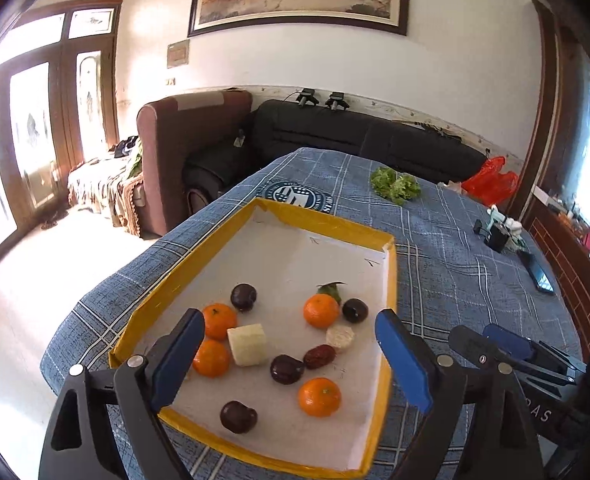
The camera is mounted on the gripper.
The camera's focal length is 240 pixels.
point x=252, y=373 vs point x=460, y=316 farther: point x=460, y=316
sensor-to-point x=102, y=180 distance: 135.1 centimeters
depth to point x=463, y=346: 11.5 centimeters
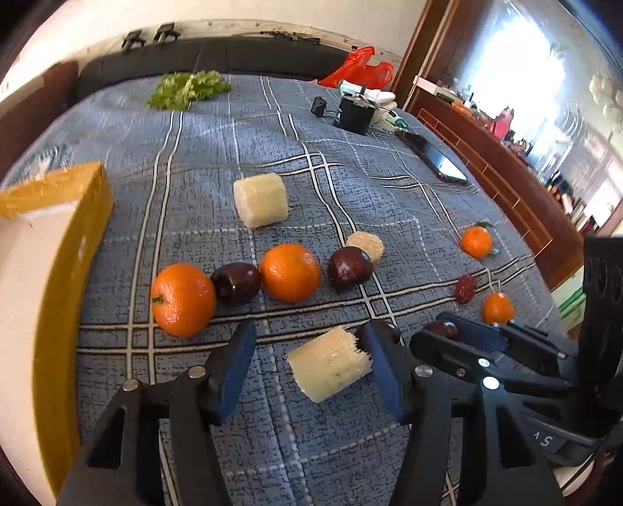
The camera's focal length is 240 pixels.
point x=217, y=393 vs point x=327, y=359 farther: point x=327, y=359
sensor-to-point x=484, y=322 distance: 17.4 centimeters
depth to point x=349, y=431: 10.5 centimeters
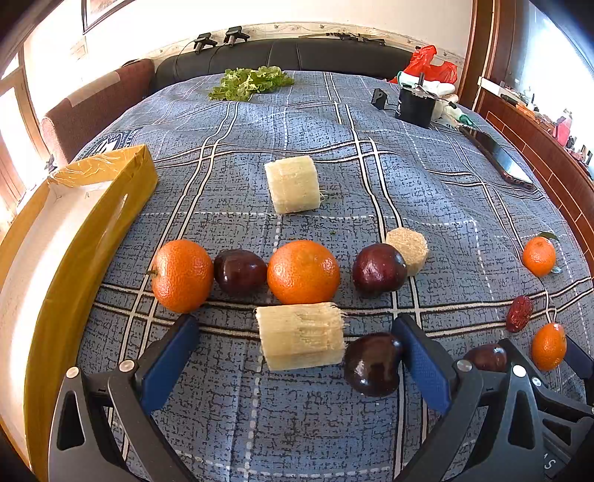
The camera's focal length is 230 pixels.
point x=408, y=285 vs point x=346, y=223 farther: point x=346, y=223
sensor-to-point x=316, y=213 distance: 15.9 centimeters
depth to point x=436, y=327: 10.7 centimeters
